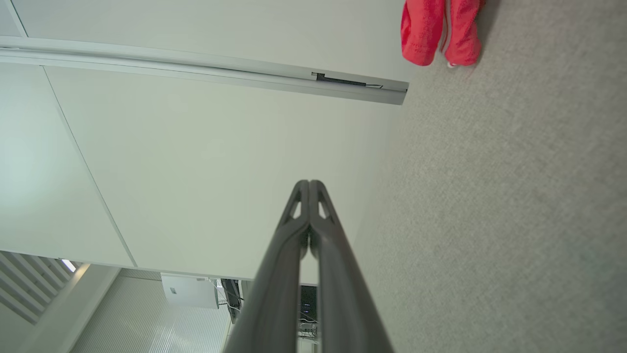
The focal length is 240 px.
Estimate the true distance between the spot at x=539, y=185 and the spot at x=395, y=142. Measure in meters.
0.255m

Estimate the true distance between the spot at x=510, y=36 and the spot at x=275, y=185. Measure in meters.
0.769m

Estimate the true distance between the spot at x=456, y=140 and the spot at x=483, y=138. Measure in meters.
0.032m

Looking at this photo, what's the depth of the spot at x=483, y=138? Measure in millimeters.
186mm

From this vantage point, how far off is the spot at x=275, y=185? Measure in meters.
0.872m

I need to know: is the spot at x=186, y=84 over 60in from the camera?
No

